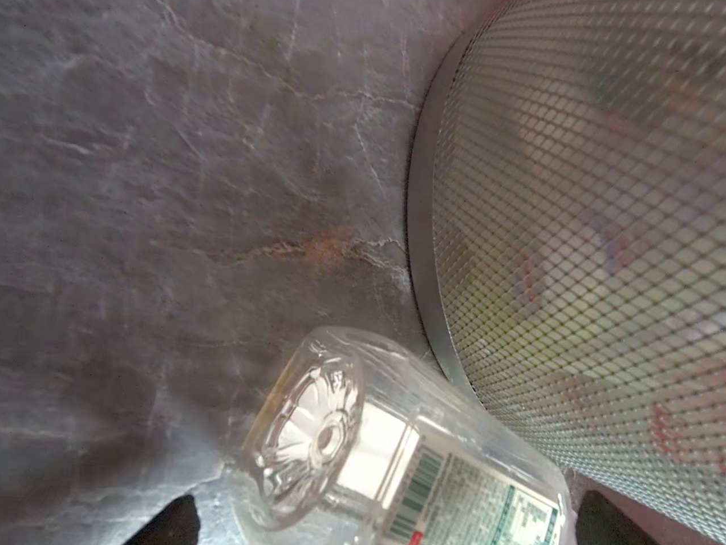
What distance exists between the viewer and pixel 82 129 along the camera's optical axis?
0.345 ft

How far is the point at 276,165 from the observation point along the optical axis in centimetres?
13.1

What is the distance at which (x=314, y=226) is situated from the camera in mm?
138

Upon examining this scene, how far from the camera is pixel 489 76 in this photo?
13.3 centimetres

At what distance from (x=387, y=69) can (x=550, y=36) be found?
0.062 metres

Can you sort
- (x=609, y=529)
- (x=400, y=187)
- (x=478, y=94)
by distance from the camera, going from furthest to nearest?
(x=400, y=187) > (x=478, y=94) > (x=609, y=529)

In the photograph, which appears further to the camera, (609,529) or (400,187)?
(400,187)

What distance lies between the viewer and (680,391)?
8.7 cm

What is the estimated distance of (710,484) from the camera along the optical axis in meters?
0.091

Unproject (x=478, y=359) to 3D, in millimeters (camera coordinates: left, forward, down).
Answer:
(-45, 144, 31)

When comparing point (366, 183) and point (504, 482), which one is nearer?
point (504, 482)

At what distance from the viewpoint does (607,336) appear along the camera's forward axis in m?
0.097

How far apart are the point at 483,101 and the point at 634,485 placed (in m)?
0.128

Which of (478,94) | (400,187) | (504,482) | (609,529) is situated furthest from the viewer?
(400,187)

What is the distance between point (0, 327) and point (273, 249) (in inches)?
2.70

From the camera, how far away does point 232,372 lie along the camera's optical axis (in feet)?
0.403

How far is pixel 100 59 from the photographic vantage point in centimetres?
10.7

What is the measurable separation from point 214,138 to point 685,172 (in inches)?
4.79

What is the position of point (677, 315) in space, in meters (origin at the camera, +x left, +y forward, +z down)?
(-0.072, 0.083, 0.009)

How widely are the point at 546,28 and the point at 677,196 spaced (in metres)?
0.066

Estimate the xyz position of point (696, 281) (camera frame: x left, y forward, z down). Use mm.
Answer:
(-72, 79, 2)

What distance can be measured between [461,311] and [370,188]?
0.184 feet

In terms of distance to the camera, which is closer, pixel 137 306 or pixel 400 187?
pixel 137 306
